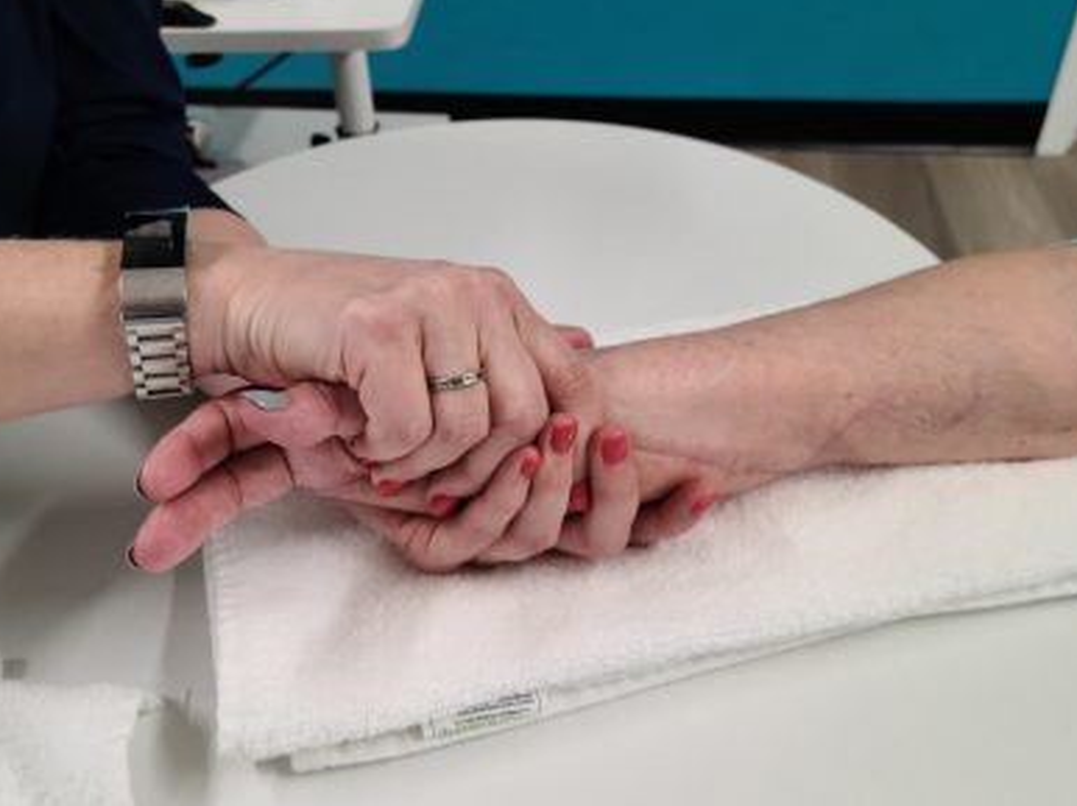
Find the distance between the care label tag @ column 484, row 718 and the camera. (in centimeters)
The range from the camera to the care label tag @ column 484, row 718 is 45.1 centimeters.

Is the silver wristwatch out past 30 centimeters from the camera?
yes

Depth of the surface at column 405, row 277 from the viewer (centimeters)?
From the lens, the surface at column 405, row 277 is about 47.7 centimeters away.

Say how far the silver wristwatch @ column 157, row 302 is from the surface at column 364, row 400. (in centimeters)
Measured point to point, the silver wristwatch @ column 157, row 302 and the surface at column 364, row 400 are 7.6 centimeters apart.

